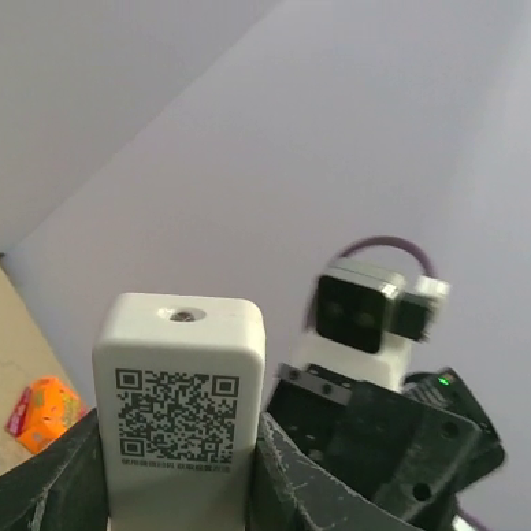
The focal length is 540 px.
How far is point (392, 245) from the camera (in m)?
0.74
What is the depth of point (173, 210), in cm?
85.3
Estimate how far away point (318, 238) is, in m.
0.78
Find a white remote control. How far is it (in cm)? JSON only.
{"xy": [178, 359], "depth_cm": 10.6}
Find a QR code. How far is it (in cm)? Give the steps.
Location: (178, 416)
Opposite edges: (118, 416), (234, 424)
Span in pixels = √((234 - 118)² + (424 - 416)²) = 116 px
Physical span ≈ 2.5 cm
Depth = focal length · physical span / span in pixels = 540 · 2.5 / 116 = 11.6 cm
